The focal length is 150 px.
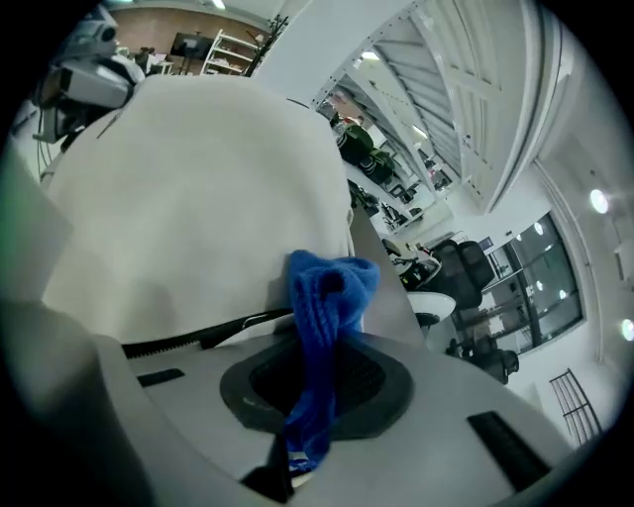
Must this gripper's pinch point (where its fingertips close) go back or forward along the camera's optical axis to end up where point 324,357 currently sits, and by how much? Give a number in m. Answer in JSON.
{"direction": "back", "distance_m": 0.024}

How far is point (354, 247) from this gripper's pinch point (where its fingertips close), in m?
0.297

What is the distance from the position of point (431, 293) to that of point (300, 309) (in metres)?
0.741

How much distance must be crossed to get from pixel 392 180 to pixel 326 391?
1590mm

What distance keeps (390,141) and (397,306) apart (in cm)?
163.7

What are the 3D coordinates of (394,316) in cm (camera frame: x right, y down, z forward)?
(18.4, 15.5, 33.5)

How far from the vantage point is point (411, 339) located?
0.336 meters

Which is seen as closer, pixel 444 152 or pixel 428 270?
pixel 428 270

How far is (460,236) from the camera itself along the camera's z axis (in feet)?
11.248

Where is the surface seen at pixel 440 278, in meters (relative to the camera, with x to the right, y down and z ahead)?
(0.815, 0.167, 0.856)

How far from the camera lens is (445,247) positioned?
2.992ft

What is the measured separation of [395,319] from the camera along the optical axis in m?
0.332

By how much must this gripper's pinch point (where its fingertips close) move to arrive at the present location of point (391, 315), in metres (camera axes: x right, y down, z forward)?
(0.179, 0.096, 0.223)

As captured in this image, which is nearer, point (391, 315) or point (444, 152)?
point (391, 315)

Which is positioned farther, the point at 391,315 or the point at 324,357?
the point at 391,315

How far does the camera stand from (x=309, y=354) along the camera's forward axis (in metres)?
0.082

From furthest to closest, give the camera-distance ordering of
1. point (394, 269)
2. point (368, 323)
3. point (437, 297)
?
point (437, 297)
point (394, 269)
point (368, 323)

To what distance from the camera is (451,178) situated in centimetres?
360.2

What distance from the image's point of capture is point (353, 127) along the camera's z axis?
0.799 meters

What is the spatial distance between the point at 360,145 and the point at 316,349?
1.185m

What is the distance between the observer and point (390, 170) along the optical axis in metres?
1.150

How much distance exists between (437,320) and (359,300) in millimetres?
815

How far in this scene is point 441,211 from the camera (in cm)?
377.5

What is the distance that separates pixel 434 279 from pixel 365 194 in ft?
3.865

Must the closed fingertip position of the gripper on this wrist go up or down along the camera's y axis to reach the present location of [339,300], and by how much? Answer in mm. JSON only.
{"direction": "up", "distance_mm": 23}

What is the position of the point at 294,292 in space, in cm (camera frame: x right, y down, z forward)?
(-1.7, 2.5, 9.5)

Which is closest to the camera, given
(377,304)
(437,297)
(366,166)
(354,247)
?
(377,304)
